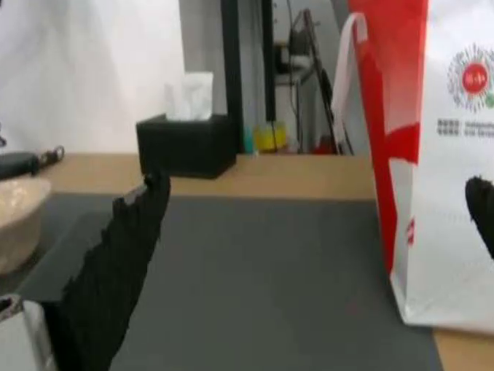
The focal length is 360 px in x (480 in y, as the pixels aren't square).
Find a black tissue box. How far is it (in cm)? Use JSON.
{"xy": [191, 149], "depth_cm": 79.3}
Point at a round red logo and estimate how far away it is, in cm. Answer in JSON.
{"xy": [475, 76], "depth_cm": 32.4}
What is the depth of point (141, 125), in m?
0.817
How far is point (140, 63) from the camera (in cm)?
96.1
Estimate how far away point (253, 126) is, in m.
1.226
